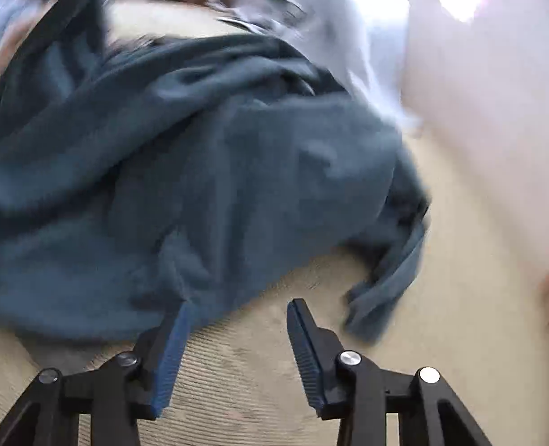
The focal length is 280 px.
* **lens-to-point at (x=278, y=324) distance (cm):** 16.6
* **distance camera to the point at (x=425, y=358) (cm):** 20.0
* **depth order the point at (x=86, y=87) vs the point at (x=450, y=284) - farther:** point at (x=450, y=284)
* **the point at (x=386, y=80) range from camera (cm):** 78.5
